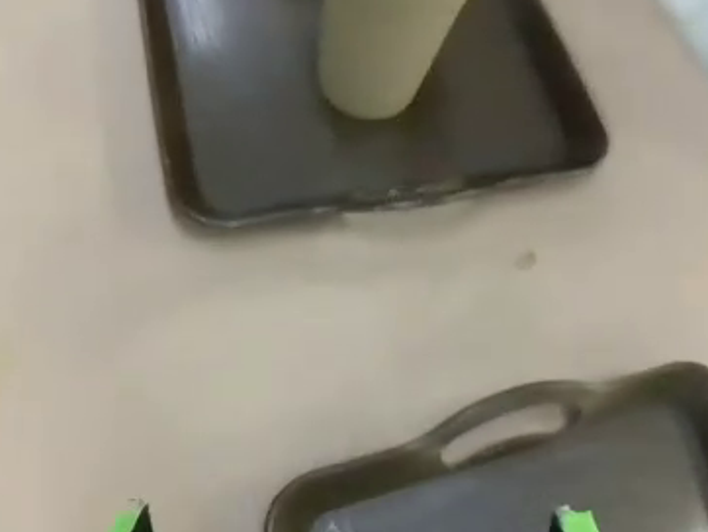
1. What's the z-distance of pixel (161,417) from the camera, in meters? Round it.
0.36 m
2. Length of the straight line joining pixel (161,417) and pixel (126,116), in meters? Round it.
0.19 m
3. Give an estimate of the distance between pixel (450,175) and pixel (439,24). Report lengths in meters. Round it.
0.10 m
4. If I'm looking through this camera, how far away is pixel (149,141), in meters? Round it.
0.42 m
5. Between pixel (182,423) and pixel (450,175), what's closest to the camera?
pixel (182,423)
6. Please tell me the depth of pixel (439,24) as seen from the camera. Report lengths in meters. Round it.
0.37 m
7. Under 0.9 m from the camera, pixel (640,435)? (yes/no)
yes
